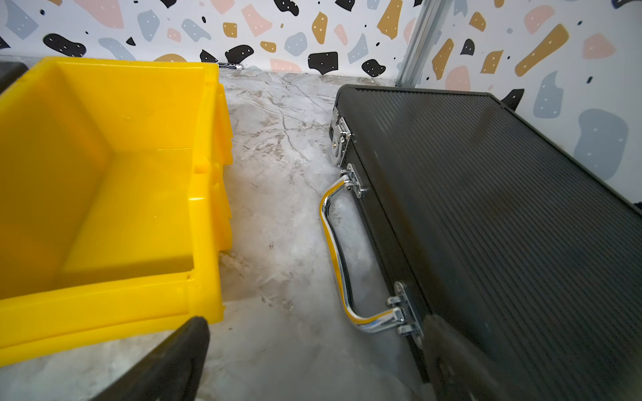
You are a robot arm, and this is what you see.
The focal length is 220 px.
If arms enter from the left and right edges of the photo and the nearer arm always does the grasp, should the right arm take the yellow bin at (117, 132)?
No

If the robot grabbed at the view's centre and missed the yellow bin at (117, 132), which way should the next attempt move, right or left?
Left

